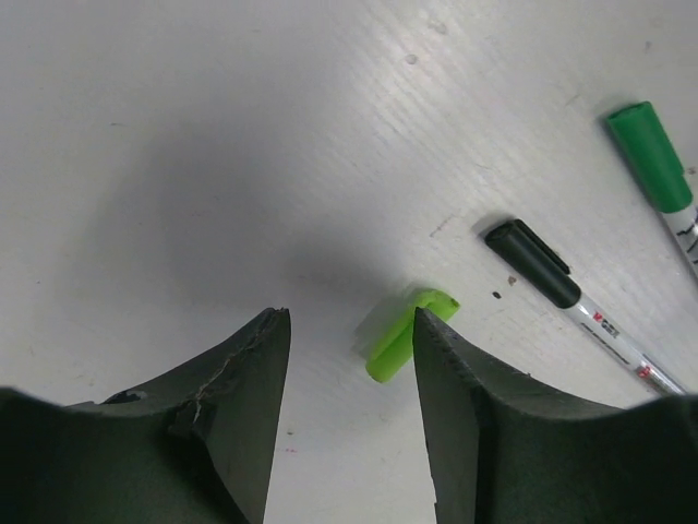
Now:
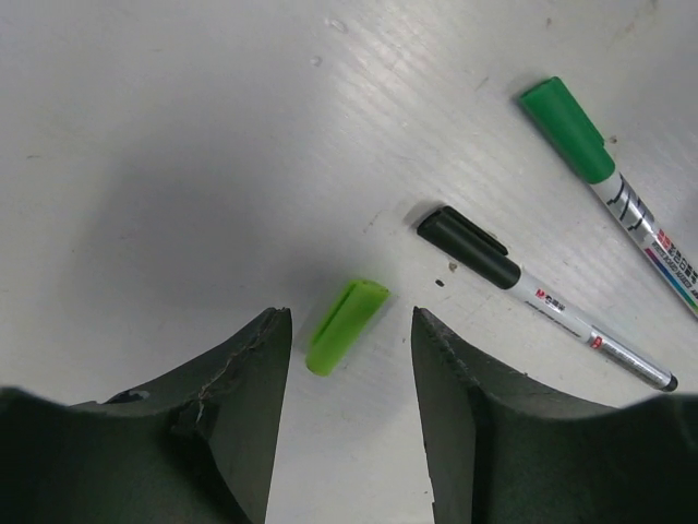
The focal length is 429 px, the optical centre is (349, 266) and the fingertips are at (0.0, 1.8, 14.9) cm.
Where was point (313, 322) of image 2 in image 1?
[379, 328]
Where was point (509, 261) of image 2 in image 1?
[571, 280]
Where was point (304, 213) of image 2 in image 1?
[367, 211]
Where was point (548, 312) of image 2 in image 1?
[601, 336]
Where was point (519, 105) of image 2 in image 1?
[605, 126]
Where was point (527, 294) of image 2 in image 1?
[583, 316]
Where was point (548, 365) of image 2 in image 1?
[589, 388]
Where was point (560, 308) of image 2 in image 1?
[614, 333]
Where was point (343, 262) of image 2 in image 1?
[405, 265]
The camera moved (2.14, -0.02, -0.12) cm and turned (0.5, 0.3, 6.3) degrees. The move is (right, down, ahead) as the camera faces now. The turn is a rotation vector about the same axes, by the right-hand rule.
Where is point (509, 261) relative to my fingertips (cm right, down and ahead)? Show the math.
Same point in image 1: (571, 280)
Lens distortion: small
Without the rotation = (571, 280) rotated by (-0.5, -0.3, -6.3) degrees = (569, 259)
Parallax in x = 569 - 509 = 60 px
Pixels from centre = 569 - 349 = 220 px
Depth = (focal length * move right - pixels from centre * move ahead) / parallax = (429 * 2.14 - 220 * (-0.12)) / 60 = (918.06 - (-26.4)) / 60 = 944.46 / 60 = 15.7 cm
Right of the camera = (x - centre x) * depth / focal length = (509 - 349) * 15.7 / 429 = 5.9 cm
Down from the camera = (y - centre y) * depth / focal length = (261 - 266) * 15.7 / 429 = -0.2 cm
From the fingertips = (right, down, depth) - fingertips = (5.9, -0.2, 15.7) - (0.0, 1.8, 14.9) = (5.9, -2.0, 0.8) cm
Between the fingers? no
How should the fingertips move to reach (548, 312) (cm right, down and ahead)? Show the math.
Same point in image 1: (601, 336)
Lens distortion: small
Without the rotation = (601, 336) rotated by (-0.5, -0.3, -6.3) degrees = (605, 312)
Parallax in x = 605 - 548 = 57 px
Pixels from centre = 605 - 349 = 256 px
Depth = (focal length * move right - pixels from centre * move ahead) / parallax = (429 * 2.14 - 256 * (-0.12)) / 57 = (918.06 - (-30.72)) / 57 = 948.78 / 57 = 16.6 cm
Right of the camera = (x - centre x) * depth / focal length = (548 - 349) * 16.6 / 429 = 7.7 cm
Down from the camera = (y - centre y) * depth / focal length = (312 - 266) * 16.6 / 429 = 1.8 cm
From the fingertips = (right, down, depth) - fingertips = (7.7, 1.8, 16.6) - (0.0, 1.8, 14.9) = (7.7, 0.0, 1.7) cm
Between the fingers? no
